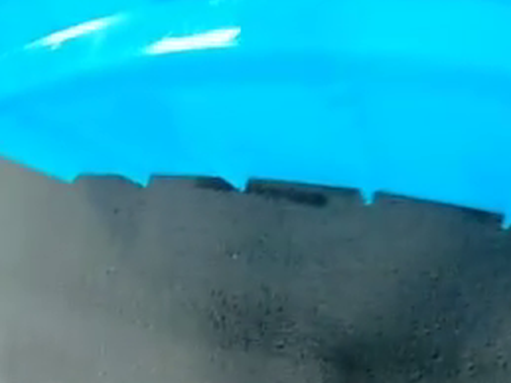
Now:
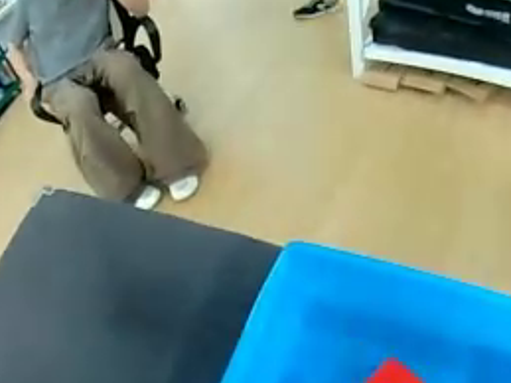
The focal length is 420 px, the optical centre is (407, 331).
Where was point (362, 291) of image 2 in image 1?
out of view
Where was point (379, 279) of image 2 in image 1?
out of view
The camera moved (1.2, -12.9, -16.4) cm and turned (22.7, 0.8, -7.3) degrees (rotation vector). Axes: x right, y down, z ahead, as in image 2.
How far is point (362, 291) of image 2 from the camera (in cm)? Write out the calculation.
Same point in image 1: out of view, so can't triangulate
Depth ≈ 29.2 cm
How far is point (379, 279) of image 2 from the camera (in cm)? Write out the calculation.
Same point in image 1: out of view, so can't triangulate
Depth ≈ 27.2 cm
